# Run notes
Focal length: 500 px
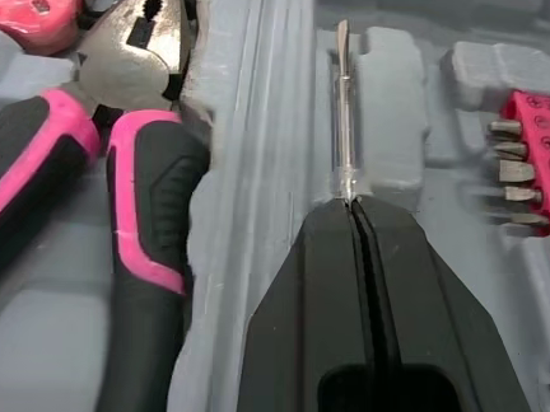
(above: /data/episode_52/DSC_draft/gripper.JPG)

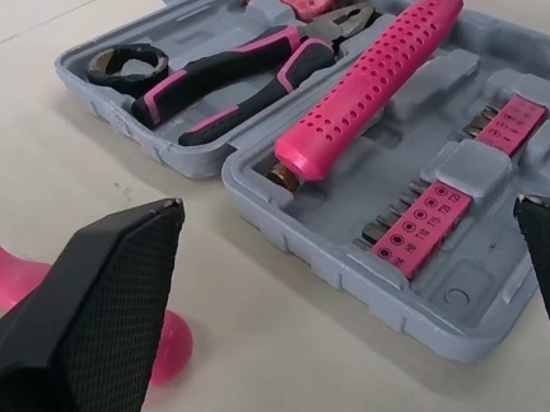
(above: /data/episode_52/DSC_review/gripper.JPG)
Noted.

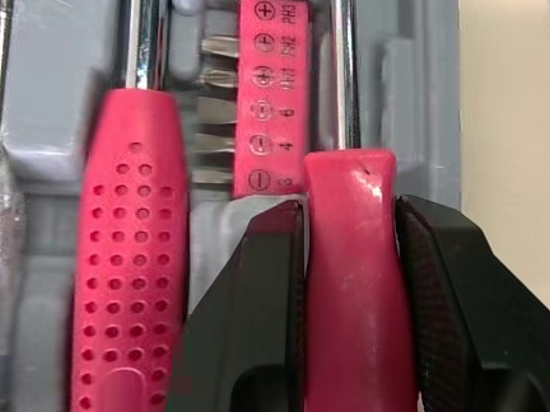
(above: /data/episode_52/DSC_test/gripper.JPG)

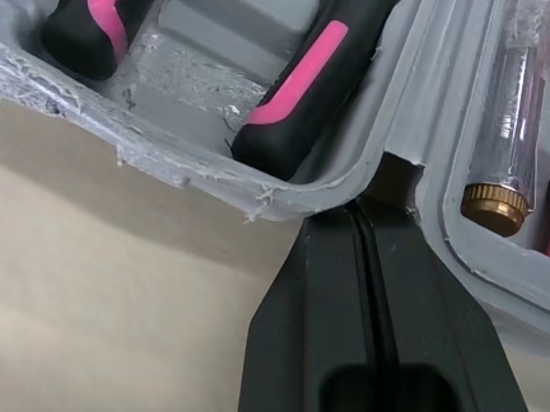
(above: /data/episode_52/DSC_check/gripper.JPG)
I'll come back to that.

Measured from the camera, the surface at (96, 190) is 9.7 cm away.
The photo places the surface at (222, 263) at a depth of 9.9 cm.
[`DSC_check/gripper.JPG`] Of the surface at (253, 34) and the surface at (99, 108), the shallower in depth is the surface at (99, 108).
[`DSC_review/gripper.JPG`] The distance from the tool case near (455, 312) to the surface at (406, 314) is 2.1 cm.
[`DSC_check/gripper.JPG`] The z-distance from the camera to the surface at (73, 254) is 9.5 cm.
